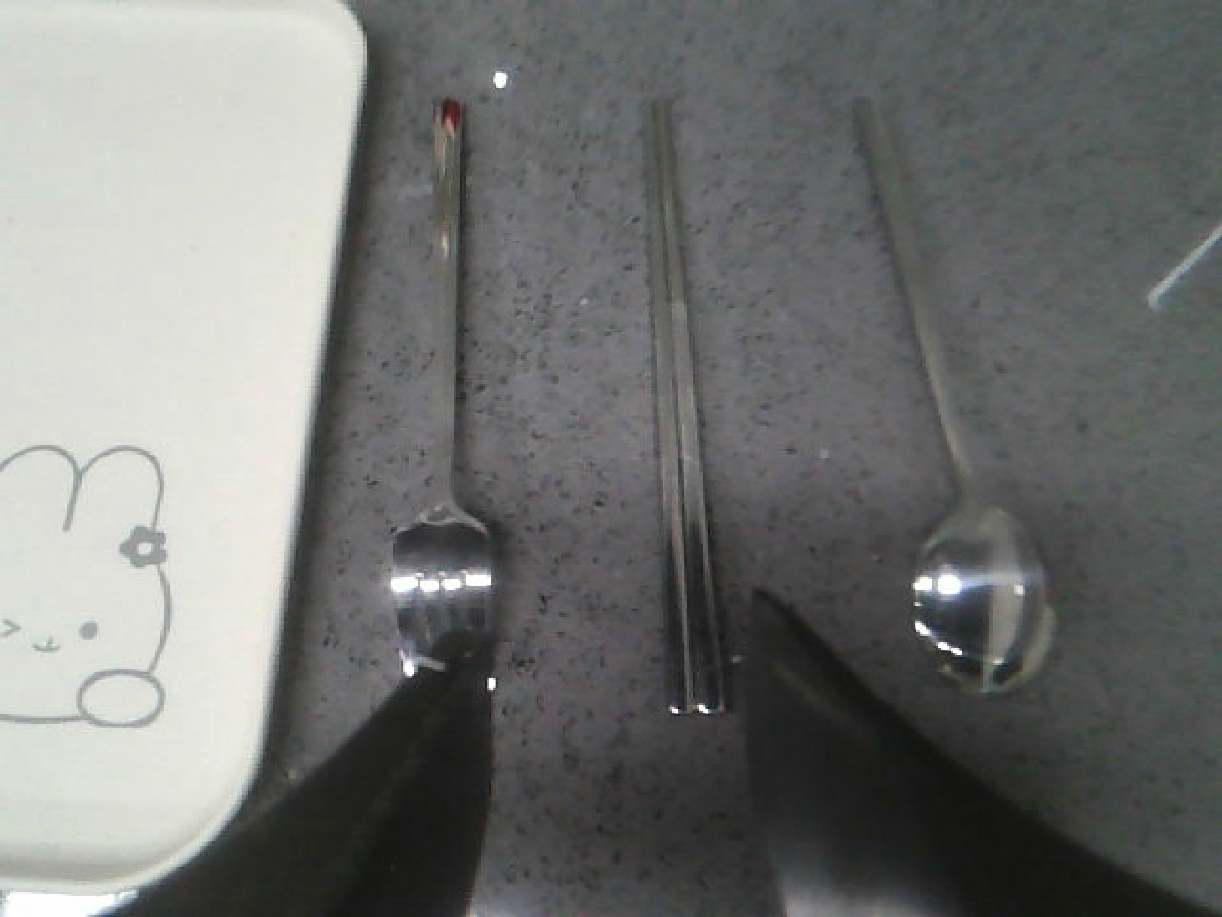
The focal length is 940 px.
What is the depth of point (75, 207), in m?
0.280
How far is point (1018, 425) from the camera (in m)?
0.266
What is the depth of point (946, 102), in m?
0.304
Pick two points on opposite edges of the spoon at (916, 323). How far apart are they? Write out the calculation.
Actual size ≈ 18.4 cm
Edges: (865, 99), (1000, 691)
Size in the image = √((1000 - 865)² + (691 - 99)²) = 607 px
